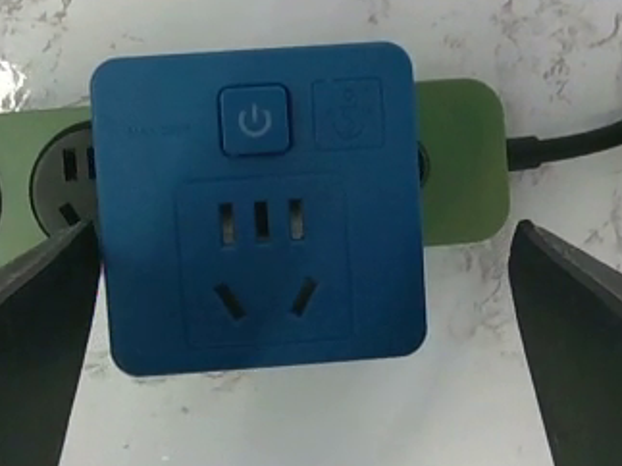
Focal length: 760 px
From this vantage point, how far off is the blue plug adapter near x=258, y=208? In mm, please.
about 141 millimetres
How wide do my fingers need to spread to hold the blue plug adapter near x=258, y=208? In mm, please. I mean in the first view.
about 60 millimetres
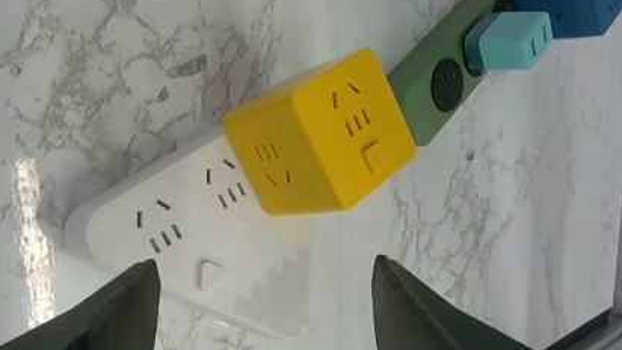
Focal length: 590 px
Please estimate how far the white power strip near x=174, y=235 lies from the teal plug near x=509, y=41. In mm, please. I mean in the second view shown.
about 261 millimetres
